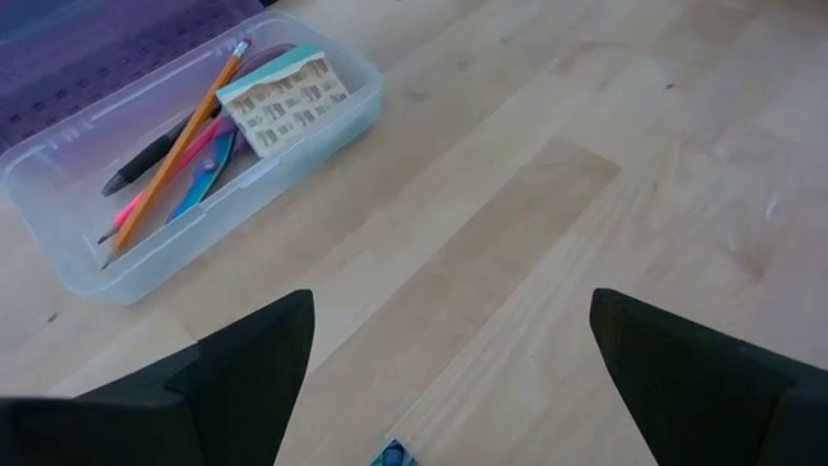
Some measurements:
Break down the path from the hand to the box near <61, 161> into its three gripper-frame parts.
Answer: left by 9.4 inches, up by 0.4 inches, forward by 6.7 inches
